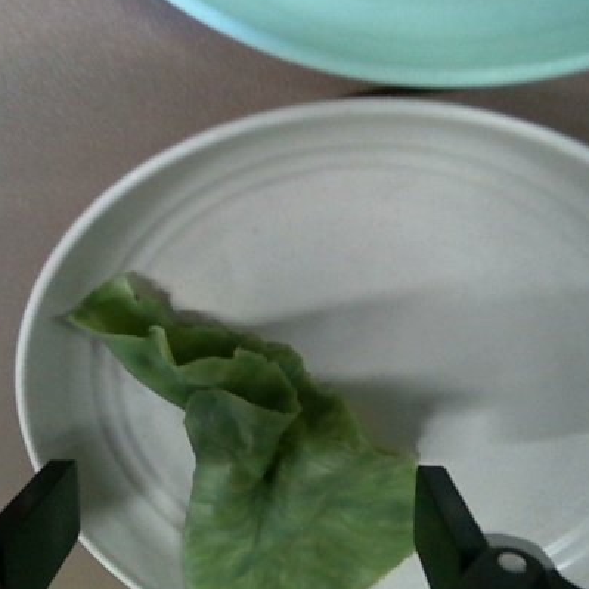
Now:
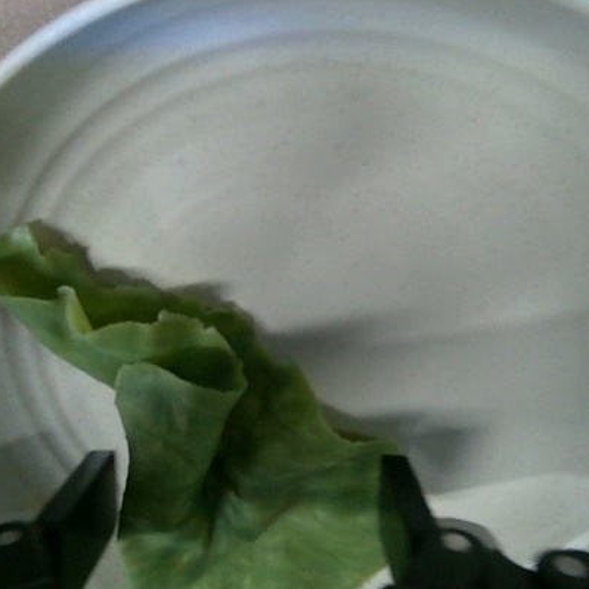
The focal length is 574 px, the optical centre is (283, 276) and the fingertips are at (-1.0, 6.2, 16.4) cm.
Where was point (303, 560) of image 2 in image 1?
[330, 557]
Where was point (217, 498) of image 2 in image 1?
[266, 501]
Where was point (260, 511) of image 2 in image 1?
[300, 514]
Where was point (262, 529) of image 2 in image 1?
[299, 529]
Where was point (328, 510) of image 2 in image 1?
[354, 513]
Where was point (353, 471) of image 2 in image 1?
[378, 481]
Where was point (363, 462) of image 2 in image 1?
[386, 474]
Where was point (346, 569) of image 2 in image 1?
[365, 566]
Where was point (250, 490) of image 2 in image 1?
[293, 495]
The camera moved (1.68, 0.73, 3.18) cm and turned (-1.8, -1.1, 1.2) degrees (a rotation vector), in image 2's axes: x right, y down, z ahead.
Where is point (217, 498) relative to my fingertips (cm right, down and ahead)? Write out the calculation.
Match in image 1: (266, 501)
Lens distortion: small
Without the rotation = (266, 501) rotated by (1.8, 1.1, -1.2) degrees = (282, 481)
Shift in x = 282 - 217 = 65 px
Pixels from centre = 282 - 283 = -1 px
Depth = (focal length × move right - pixels from centre × move ahead) / shift = (574 × 1.68 - (-1) × 3.18) / 65 = (964.32 - (-3.18)) / 65 = 967.5 / 65 = 14.9 cm
Right of the camera = (x - centre x) × depth / focal length = (217 - 283) × 14.9 / 574 = -1.7 cm
Down from the camera = (y - centre y) × depth / focal length = (498 - 276) × 14.9 / 574 = 5.8 cm
From the fingertips = (right, down, depth) - fingertips = (-1.7, 5.8, 14.9) - (-1.0, 6.2, 16.4) = (-0.7, -0.4, -1.5) cm
If I closed now, would that point be between the fingertips? yes
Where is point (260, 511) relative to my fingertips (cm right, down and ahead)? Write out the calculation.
Match in image 1: (300, 514)
Lens distortion: small
Without the rotation = (300, 514) rotated by (1.8, 1.1, -1.2) degrees = (315, 493)
Shift in x = 315 - 260 = 55 px
Pixels from centre = 315 - 283 = 32 px
Depth = (focal length × move right - pixels from centre × move ahead) / shift = (574 × 1.68 - 32 × 3.18) / 55 = (964.32 - 101.76) / 55 = 862.56 / 55 = 15.7 cm
Right of the camera = (x - centre x) × depth / focal length = (260 - 283) × 15.7 / 574 = -0.6 cm
Down from the camera = (y - centre y) × depth / focal length = (511 - 276) × 15.7 / 574 = 6.4 cm
From the fingertips = (right, down, depth) - fingertips = (-0.6, 6.4, 15.7) - (-1.0, 6.2, 16.4) = (0.4, 0.2, -0.7) cm
If I closed now, would that point be between the fingertips? yes
